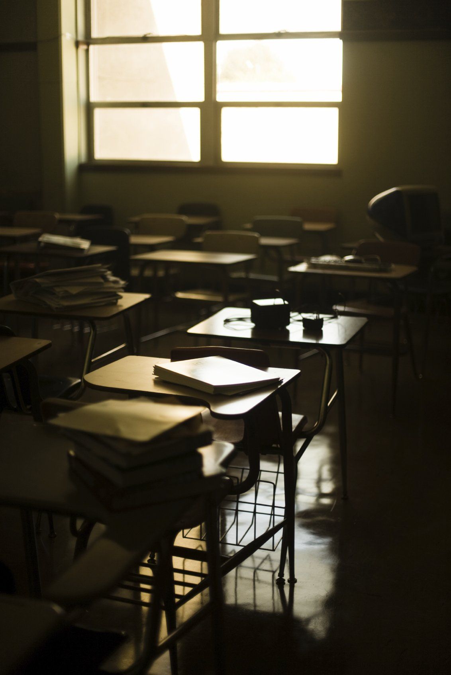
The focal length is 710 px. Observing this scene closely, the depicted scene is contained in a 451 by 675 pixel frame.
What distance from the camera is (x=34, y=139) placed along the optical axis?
7609 millimetres

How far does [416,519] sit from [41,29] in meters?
6.55

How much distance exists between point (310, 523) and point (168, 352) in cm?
252

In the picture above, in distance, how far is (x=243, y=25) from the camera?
274 inches

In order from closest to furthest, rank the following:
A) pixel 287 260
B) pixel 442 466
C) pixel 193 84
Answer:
pixel 442 466, pixel 287 260, pixel 193 84

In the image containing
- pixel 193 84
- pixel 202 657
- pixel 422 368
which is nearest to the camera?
pixel 202 657

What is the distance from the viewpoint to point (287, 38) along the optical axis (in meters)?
6.80

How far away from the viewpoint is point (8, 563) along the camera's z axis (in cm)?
220

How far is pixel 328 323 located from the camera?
2.76 metres

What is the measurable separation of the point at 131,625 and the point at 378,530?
0.96 m

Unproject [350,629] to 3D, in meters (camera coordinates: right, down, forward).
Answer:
(0.33, 0.78, 1.89)

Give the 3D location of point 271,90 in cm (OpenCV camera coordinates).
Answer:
(46, -244, 699)

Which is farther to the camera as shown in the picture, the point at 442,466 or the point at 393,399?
the point at 393,399

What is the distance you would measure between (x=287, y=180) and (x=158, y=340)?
262 centimetres

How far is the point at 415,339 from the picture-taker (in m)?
5.39

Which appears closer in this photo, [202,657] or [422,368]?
[202,657]

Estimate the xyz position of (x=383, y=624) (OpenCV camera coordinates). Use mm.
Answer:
(427, 775, 1905)

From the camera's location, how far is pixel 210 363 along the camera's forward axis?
188 centimetres

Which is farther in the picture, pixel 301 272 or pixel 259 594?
pixel 301 272

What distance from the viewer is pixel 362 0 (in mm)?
6402

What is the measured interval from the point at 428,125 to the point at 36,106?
4.03 metres

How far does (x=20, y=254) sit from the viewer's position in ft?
15.6

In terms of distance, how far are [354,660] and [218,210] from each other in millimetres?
5823
